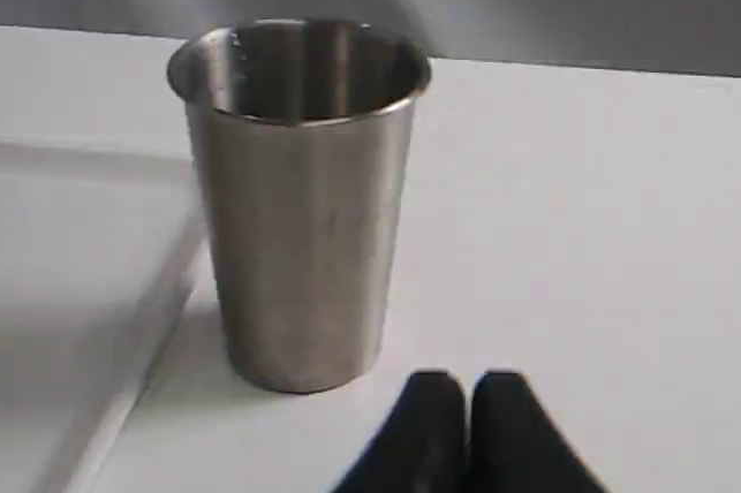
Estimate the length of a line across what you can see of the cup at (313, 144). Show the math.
Real size ≈ 13.5 cm
Edges: (287, 20), (363, 372)
Size in the image = √((363 − 287)² + (372 − 20)²) = 360 px
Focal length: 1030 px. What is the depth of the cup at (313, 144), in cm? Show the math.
Distance = focal length × real size / size in the image = 1030 × 13.5 / 360 = 38.6 cm
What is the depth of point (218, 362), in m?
0.397
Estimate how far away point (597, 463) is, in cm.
36.7
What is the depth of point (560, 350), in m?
0.421
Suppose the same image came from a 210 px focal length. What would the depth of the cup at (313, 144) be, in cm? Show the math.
Distance = focal length × real size / size in the image = 210 × 13.5 / 360 = 7.9 cm
